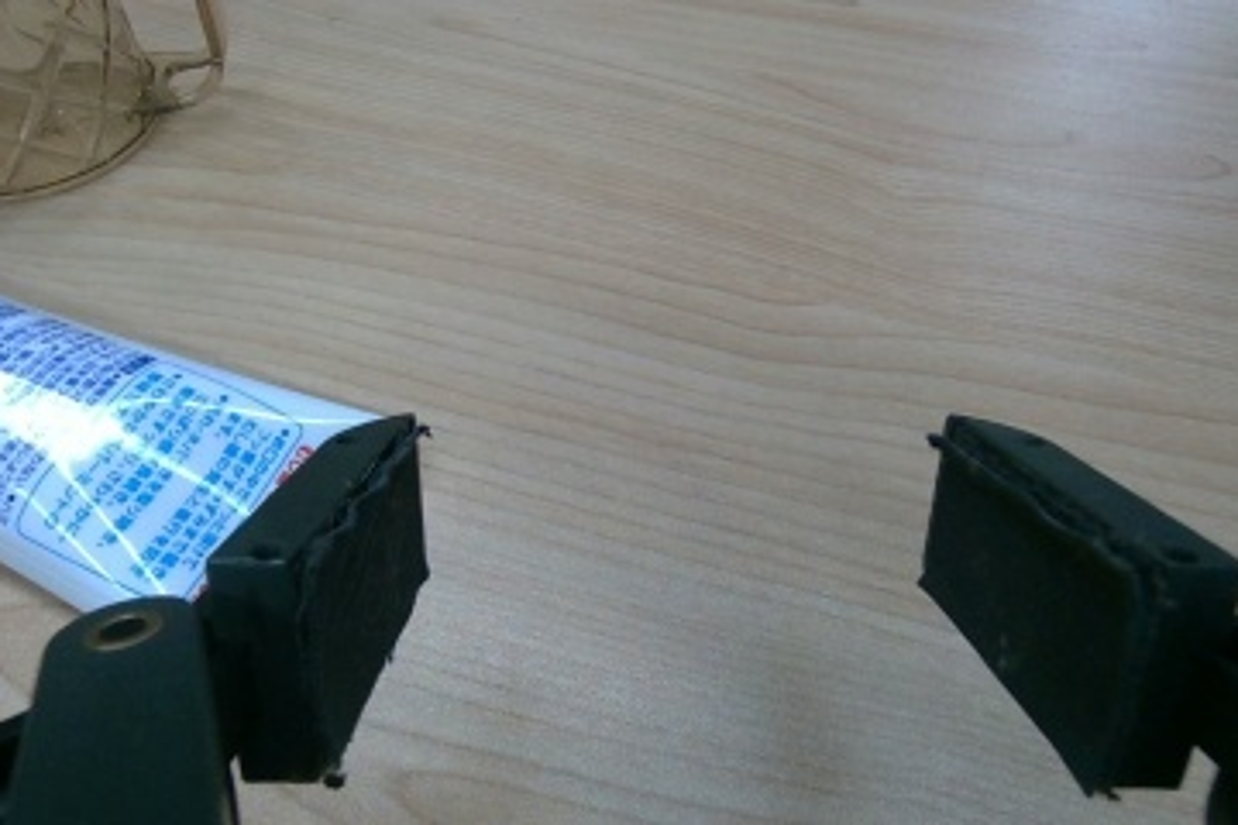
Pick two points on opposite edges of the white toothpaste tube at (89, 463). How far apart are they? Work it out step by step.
Actual size ~ 4.9 cm
Edges: (49, 590), (129, 341)
Size in the image = sqrt((129 - 49)**2 + (590 - 341)**2) = 262 px
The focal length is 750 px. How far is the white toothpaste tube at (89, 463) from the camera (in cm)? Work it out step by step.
Distance from the camera = focal length * actual size / size in the image = 750 * 4.9 / 262 = 14.0 cm
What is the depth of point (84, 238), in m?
0.199
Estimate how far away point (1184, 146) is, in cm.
22.2
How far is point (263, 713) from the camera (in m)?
0.067
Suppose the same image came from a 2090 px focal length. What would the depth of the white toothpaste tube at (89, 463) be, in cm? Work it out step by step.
Distance from the camera = focal length * actual size / size in the image = 2090 * 4.9 / 262 = 39.1 cm
